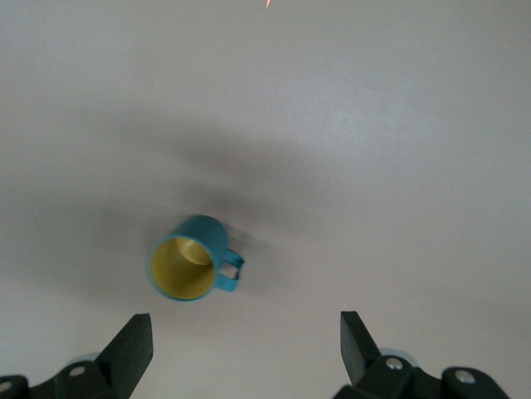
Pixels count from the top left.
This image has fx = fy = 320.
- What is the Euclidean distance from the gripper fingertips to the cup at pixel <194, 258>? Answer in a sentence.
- The gap from the gripper tips to the cup at pixel <194, 258> is around 30.8 cm.
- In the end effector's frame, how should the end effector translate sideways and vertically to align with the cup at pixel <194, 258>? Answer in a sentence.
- In the gripper frame, pointing the fingers straight at the cup at pixel <194, 258> calls for a shift of 9.0 cm left and 5.6 cm down.
